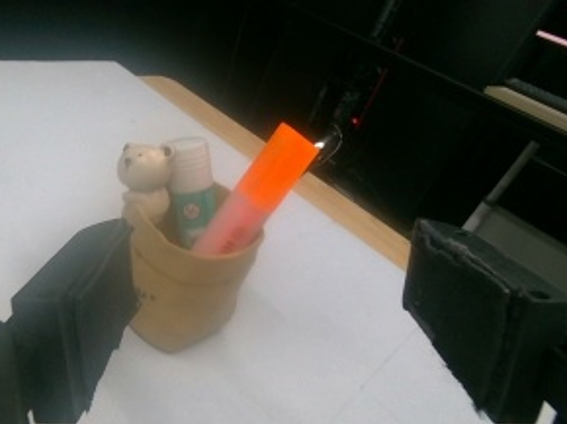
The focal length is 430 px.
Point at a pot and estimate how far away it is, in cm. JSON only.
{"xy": [186, 284], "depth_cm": 21.0}
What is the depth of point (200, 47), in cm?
137.6
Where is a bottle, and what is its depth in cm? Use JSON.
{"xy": [192, 190], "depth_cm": 23.1}
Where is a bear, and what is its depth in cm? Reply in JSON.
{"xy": [145, 176], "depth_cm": 21.1}
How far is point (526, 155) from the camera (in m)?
1.353
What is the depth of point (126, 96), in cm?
51.2
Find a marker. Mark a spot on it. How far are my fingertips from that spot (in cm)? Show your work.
Where the fingertips would meet: pixel (269, 259), depth: about 11.2 cm
Marker: pixel (253, 190), depth: about 21.0 cm
Forward = object depth - fingertip depth = 21.0 - 11.2 = 9.8 cm
Right of the fingertips: about 0.0 cm
Down from the fingertips: about -2.8 cm
Total distance = sqrt(forward^2 + right^2 + down^2) = sqrt(9.8^2 + 0.0^2 + (-2.8)^2) = 10.2 cm
